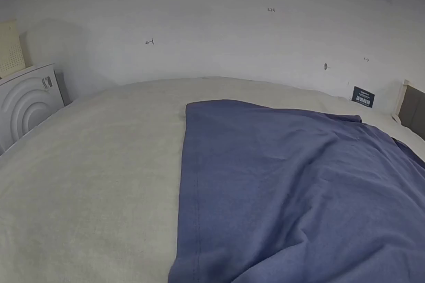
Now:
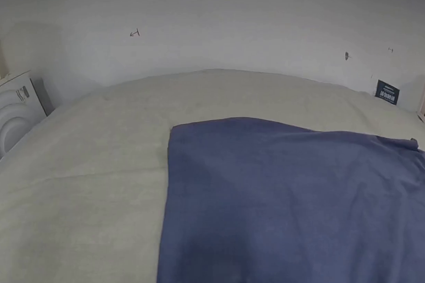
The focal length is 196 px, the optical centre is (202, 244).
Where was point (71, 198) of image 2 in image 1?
[121, 131]
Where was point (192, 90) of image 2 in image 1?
[196, 88]
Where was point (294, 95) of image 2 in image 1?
[271, 93]
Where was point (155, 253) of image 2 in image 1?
[181, 143]
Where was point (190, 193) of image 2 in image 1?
[199, 127]
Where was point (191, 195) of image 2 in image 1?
[199, 127]
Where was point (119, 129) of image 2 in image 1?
[148, 105]
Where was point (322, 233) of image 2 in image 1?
[270, 141]
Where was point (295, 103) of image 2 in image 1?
[270, 96]
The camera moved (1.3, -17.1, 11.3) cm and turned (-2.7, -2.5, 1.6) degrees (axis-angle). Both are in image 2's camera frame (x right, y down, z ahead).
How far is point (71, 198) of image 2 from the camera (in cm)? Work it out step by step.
Match in image 1: (121, 131)
Lens distortion: too large to triangulate
Estimated depth: about 20.1 cm
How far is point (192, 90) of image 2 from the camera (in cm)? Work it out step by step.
Match in image 1: (196, 88)
Lens distortion: too large to triangulate
Estimated depth: about 38.7 cm
